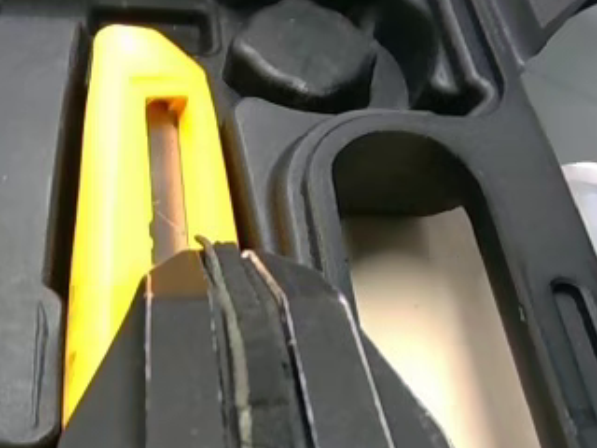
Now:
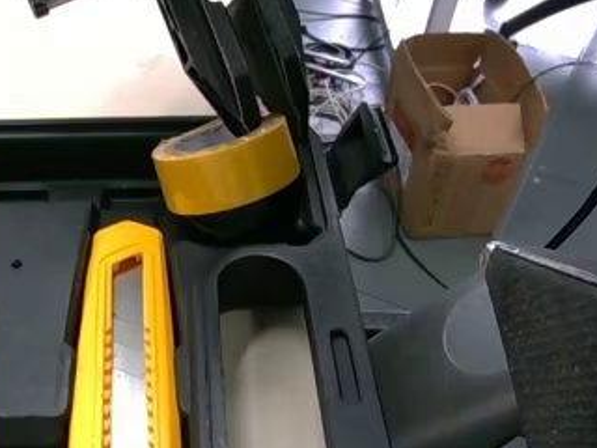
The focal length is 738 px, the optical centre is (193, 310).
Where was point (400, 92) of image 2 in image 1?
out of view
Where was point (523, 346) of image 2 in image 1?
on the gripper
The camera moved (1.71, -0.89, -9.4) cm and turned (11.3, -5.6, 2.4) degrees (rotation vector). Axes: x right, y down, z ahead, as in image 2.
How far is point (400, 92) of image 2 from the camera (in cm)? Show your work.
In image 1: out of view, so can't triangulate
Depth by eye ≈ 126.2 cm
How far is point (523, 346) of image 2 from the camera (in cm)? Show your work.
In image 1: it moves with the camera, so can't triangulate
Depth by eye ≈ 9.2 cm
